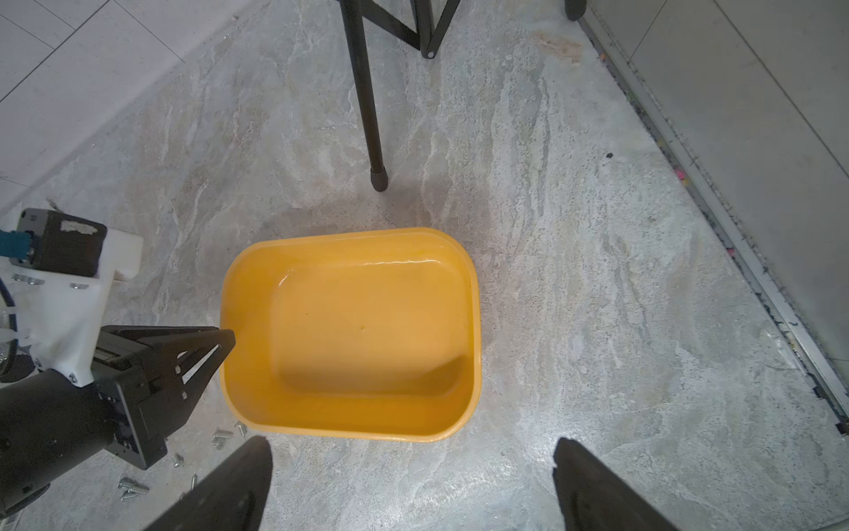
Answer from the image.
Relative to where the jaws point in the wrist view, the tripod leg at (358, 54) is 5 inches up.
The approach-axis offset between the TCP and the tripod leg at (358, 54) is 8 inches.
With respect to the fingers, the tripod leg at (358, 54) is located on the left.
